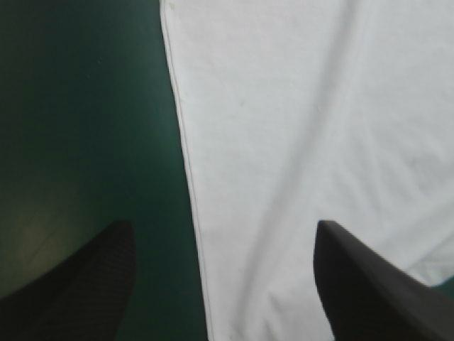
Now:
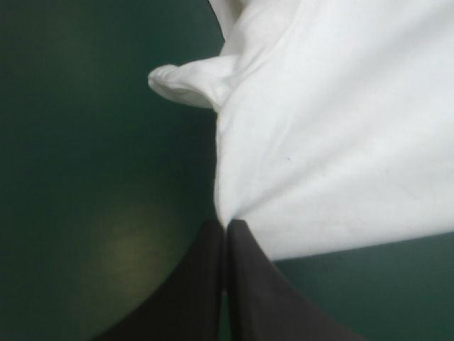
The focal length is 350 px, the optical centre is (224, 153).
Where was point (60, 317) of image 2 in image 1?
out of view
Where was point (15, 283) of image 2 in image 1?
out of view
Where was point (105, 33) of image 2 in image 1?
out of view
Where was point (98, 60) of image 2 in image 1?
out of view
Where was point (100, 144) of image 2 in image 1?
out of view
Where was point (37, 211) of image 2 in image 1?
out of view
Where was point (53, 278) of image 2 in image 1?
out of view
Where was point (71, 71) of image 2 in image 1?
out of view
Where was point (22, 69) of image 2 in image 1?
out of view
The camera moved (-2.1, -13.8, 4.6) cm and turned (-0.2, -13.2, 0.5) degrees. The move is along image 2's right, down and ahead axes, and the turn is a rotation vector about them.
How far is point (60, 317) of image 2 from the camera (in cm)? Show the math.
Same point in image 1: out of view, so can't triangulate
Depth ≈ 25.5 cm
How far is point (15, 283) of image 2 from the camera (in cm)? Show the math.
Same point in image 1: out of view, so can't triangulate
Depth ≈ 26.1 cm
